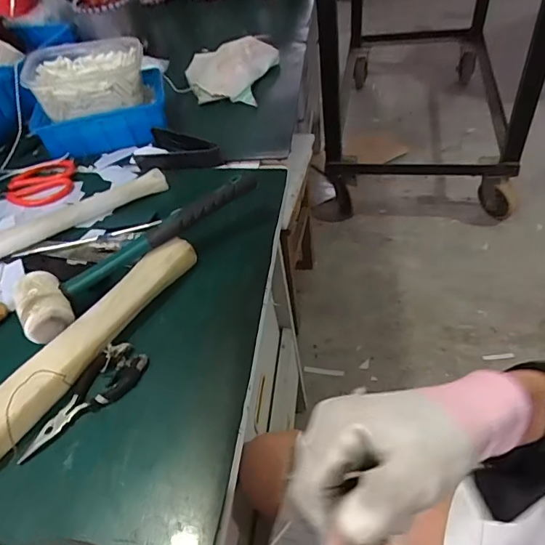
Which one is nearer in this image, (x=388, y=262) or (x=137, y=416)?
(x=137, y=416)

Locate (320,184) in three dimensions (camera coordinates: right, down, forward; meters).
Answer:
(0.188, -0.340, 1.761)

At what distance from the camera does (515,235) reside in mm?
1539

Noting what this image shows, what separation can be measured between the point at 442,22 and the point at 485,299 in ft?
5.334

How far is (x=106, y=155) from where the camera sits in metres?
0.668

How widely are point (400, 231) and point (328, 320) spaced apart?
49.1 cm

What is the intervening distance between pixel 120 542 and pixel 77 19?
84.7 cm

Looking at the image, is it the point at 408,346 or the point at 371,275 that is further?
the point at 371,275

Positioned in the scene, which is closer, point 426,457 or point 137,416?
point 426,457

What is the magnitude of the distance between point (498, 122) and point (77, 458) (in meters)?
1.889

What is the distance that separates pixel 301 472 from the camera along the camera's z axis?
0.705 feet

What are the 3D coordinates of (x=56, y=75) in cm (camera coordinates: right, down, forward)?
(-31.3, -28.4, 65.6)

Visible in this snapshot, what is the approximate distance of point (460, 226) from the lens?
167.9 centimetres

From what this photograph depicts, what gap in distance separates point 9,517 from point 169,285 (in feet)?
0.791

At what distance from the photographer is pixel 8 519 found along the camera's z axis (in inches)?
13.47

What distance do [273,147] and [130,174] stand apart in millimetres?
246

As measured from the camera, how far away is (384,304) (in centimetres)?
139.2

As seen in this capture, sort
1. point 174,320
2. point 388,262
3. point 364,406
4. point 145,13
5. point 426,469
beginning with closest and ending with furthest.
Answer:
point 426,469, point 364,406, point 174,320, point 145,13, point 388,262

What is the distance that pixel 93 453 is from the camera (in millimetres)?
382

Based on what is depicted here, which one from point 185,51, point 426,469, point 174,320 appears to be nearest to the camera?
point 426,469

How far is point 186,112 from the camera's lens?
2.509ft

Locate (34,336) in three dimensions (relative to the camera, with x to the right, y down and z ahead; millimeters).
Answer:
(-230, 61, 438)

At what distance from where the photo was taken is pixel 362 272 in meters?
1.493
